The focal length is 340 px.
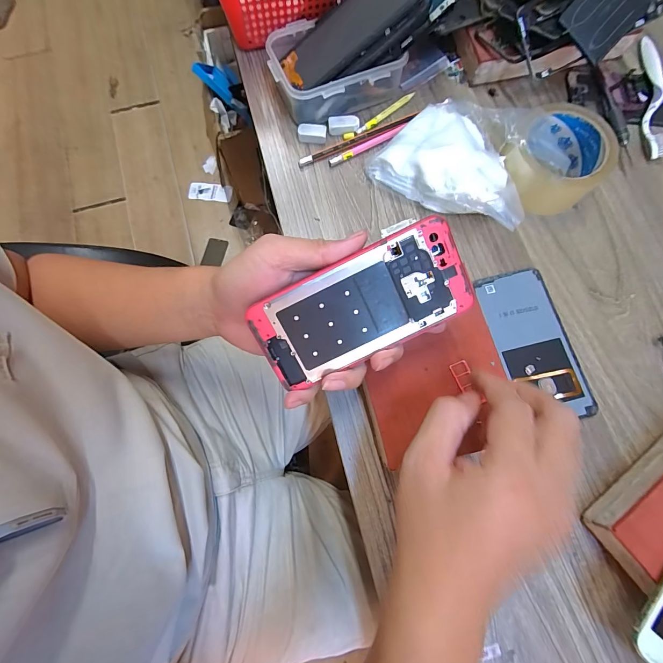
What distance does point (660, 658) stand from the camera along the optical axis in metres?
0.229

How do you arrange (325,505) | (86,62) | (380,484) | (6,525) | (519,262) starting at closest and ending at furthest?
(6,525) → (380,484) → (519,262) → (325,505) → (86,62)

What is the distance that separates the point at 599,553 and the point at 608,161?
0.355m

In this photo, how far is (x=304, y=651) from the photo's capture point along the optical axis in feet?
1.332

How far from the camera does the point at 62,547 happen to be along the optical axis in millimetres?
215

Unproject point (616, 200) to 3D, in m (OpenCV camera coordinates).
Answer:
(0.310, -0.143, 0.374)

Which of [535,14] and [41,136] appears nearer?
[535,14]

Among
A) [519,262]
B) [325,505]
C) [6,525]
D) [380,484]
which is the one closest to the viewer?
[6,525]

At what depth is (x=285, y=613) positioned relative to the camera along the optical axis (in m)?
0.389

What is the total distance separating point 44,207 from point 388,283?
150.3 centimetres

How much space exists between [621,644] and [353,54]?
0.573 m

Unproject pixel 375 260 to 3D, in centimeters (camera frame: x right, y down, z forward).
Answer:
(3.1, -4.9, 23.7)

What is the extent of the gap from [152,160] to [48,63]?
27.07 inches

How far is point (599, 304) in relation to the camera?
1.134ft

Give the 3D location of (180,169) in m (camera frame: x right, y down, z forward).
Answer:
(-0.573, -0.616, 1.306)

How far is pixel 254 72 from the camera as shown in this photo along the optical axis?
16.18 inches

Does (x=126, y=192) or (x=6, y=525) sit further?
(x=126, y=192)

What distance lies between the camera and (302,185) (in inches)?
15.10

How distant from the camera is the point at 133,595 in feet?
0.794

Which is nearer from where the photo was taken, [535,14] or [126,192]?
[535,14]

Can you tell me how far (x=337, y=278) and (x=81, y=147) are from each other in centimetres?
154.7

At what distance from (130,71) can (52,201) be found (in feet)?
2.016

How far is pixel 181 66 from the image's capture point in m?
1.316
